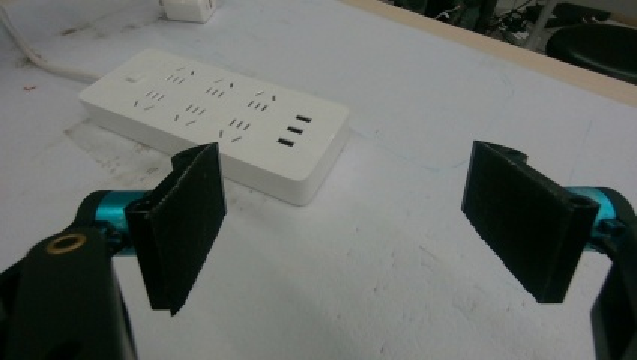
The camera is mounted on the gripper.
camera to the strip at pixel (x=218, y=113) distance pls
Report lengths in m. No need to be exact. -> 0.25 m
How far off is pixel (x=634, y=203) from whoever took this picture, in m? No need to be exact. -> 0.24 m
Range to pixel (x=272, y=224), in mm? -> 225 mm
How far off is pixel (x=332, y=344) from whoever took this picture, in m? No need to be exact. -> 0.18 m
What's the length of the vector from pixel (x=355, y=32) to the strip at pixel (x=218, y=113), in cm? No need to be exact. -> 23 cm
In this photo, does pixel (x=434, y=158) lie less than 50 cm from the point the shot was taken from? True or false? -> true
